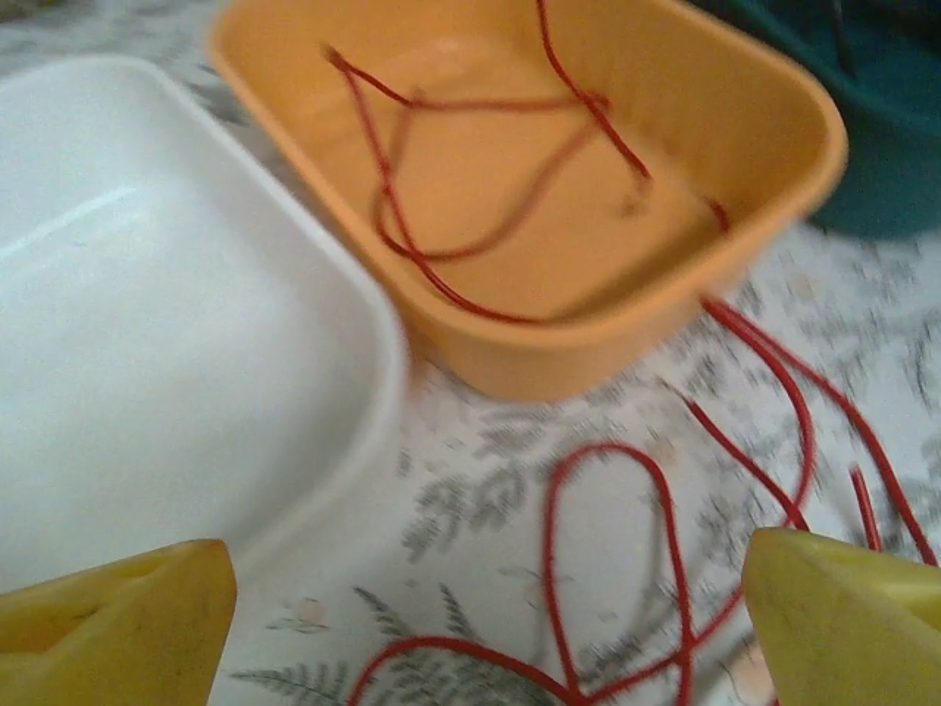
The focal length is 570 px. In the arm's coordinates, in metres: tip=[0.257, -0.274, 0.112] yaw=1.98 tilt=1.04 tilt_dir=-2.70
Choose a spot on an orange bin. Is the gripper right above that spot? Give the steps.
Orange bin: pixel (609, 261)
Where the gripper would land: (502, 642)
Error right in the image ≈ 0.049 m
Error up in the image ≈ 0.142 m
Image right, in the arm's axes = (cos(yaw), sin(yaw)) = (cos(1.98), sin(1.98)) = (-0.398, 0.917)
Image up, in the arm's axes = (-sin(yaw), cos(yaw)) = (-0.917, -0.398)
Move = error right × image right + error up × image up = 0.049 × (-0.398, 0.917) + 0.142 × (-0.917, -0.398) = (-0.150, -0.012) m
Target = tip + move = (0.257, -0.274) + (-0.150, -0.012) = (0.107, -0.286) m
Length of the move = √((-0.150)² + (-0.012)²) = 0.150 m
Lined up (within 0.02 m)? 0.150 ≥ 0.02, so no
